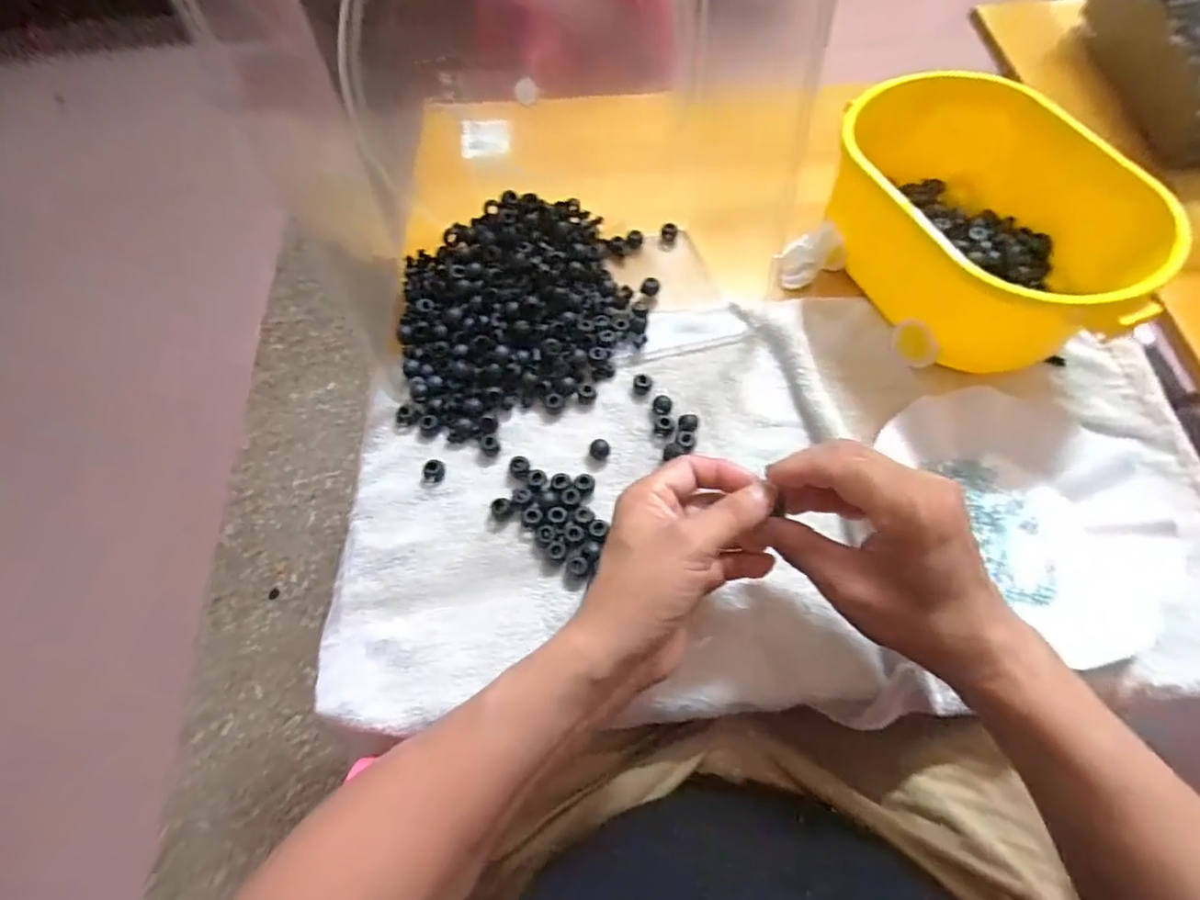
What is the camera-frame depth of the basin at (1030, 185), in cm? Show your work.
Opposite edges: (826, 217), (1188, 217)
Real size parallel to the image plane ~ 27.8 cm
Size in the image = 1188 - 826 = 362 px
Focal length ~ 580 px
Distance from the camera = focal length * real size / size in the image = 580 * 27.8 / 362 = 44.5 cm
